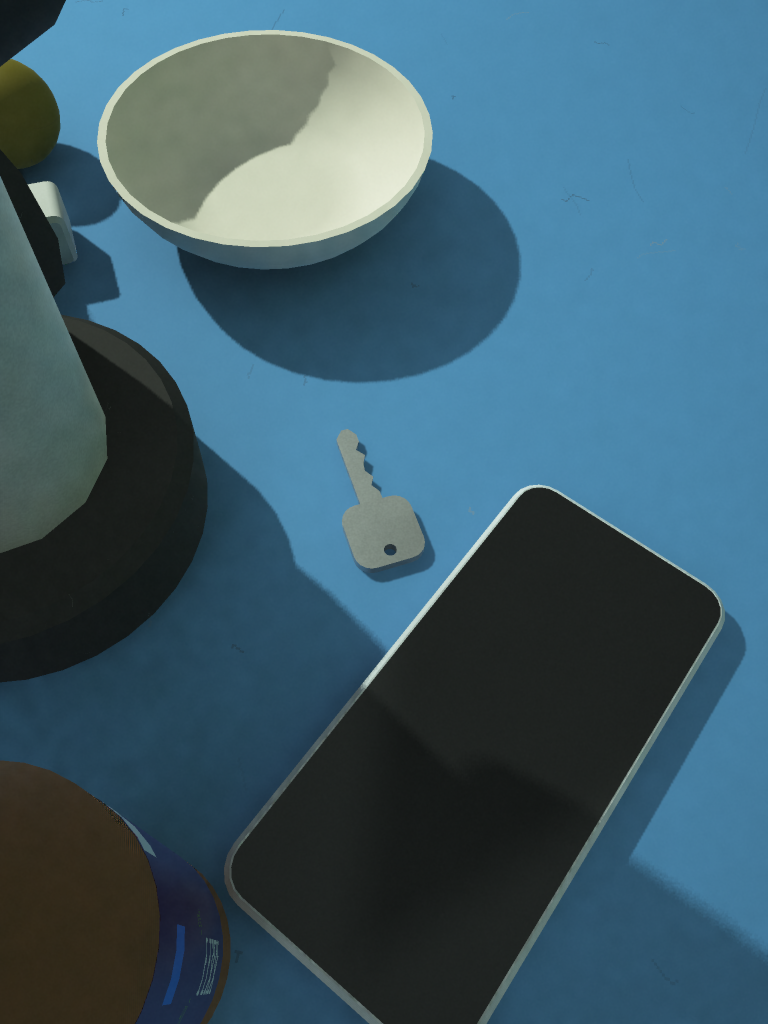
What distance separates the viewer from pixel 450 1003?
19.4 centimetres

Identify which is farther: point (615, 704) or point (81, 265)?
point (81, 265)

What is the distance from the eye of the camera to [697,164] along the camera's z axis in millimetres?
356

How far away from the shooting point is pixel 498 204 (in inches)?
13.37

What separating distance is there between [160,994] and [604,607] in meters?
0.158

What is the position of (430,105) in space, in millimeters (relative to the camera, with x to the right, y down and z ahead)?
(21, -181, 369)

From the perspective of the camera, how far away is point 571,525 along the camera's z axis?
0.258m

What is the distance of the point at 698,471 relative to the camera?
0.279m

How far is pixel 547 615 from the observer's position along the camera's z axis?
0.797 feet

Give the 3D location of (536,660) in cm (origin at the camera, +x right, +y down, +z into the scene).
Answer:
(4.3, 4.2, 23.6)

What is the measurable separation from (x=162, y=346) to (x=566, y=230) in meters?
0.166

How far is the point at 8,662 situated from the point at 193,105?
23.7cm

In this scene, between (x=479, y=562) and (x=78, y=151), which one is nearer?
(x=479, y=562)

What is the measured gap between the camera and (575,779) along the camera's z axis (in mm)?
220

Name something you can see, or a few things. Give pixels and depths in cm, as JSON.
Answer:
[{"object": "phone", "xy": [476, 765], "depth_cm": 22.1}]

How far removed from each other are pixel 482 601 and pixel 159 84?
24.0cm

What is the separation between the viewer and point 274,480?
0.891ft

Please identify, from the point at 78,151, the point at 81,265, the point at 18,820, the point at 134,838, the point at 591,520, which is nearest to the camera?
the point at 18,820
